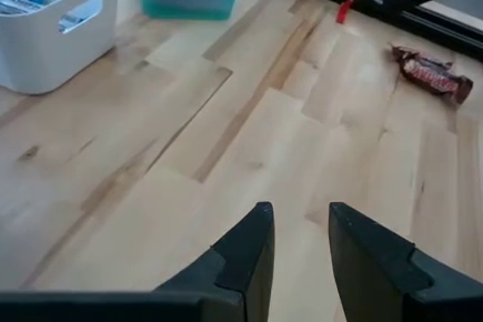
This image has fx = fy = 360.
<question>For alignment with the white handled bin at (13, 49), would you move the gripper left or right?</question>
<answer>Left</answer>
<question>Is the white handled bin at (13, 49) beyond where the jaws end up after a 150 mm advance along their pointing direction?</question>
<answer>Yes</answer>
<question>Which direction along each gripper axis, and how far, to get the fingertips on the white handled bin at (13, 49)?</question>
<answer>Left: 207 mm, up: 38 mm, forward: 187 mm</answer>
